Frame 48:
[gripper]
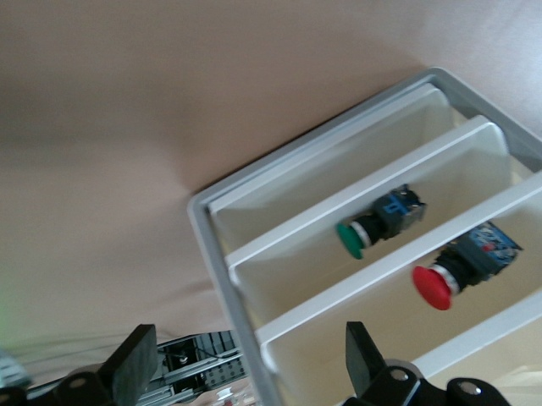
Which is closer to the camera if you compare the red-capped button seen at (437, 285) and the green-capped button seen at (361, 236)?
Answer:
the red-capped button
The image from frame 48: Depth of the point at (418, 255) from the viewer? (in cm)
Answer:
roughly 24.0 cm
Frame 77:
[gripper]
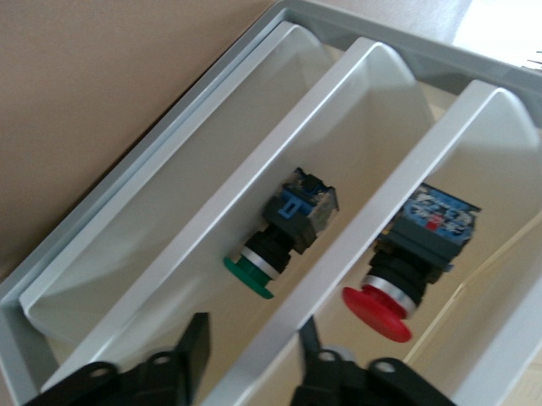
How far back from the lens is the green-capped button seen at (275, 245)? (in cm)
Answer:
roughly 19.7 cm
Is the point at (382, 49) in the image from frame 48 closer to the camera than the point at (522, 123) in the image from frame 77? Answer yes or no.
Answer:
no
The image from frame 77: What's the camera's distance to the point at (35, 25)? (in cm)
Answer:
roughly 14.5 cm
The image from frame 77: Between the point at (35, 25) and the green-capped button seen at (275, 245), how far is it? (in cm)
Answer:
roughly 15.8 cm
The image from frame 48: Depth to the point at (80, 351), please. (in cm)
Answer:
roughly 51.2 cm
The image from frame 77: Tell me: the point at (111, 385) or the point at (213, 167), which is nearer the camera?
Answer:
the point at (111, 385)
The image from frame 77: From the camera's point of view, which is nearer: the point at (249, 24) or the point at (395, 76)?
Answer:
the point at (395, 76)
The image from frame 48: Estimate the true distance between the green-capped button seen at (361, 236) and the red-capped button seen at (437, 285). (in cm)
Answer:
roughly 7.3 cm
